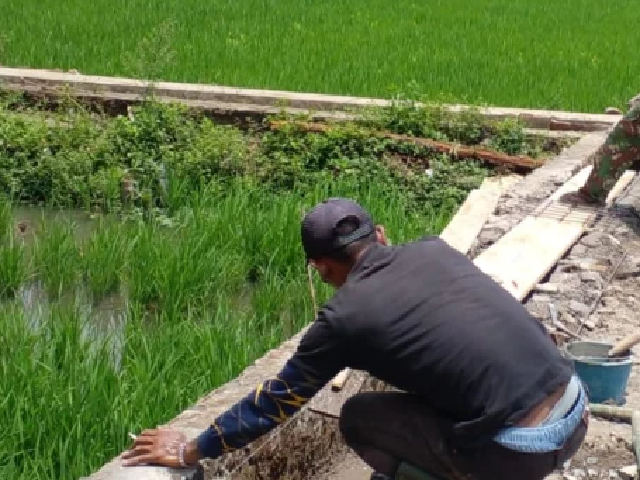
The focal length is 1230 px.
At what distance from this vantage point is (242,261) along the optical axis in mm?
5701

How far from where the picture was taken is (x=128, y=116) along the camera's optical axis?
823 centimetres

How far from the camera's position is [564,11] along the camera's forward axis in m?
16.1

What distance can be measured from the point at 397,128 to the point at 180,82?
1.85 meters

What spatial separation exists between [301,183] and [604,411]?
3.69 metres

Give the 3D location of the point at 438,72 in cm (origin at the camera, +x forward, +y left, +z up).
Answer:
(998, -97, 137)

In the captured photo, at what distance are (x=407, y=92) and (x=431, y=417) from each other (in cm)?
598

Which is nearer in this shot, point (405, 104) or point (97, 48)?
point (405, 104)

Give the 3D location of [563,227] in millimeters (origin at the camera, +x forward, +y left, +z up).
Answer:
(6016, -1206, 61)

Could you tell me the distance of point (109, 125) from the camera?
7883 mm

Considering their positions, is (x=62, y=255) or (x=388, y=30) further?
(x=388, y=30)

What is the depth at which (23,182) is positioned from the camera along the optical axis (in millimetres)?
7574

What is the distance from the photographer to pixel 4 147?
25.6 ft

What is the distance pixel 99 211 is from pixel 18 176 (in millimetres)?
660

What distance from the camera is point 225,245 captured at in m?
5.88

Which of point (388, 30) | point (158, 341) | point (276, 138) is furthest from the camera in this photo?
point (388, 30)

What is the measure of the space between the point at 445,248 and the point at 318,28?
930cm

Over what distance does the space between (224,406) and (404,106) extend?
4745mm

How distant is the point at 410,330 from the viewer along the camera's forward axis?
3.00 m

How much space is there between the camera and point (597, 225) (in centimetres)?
635

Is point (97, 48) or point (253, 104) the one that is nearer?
point (253, 104)

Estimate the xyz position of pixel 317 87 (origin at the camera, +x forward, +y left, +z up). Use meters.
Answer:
(9.14, 0.02, 1.13)

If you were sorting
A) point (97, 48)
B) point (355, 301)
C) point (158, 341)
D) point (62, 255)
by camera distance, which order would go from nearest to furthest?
point (355, 301)
point (158, 341)
point (62, 255)
point (97, 48)
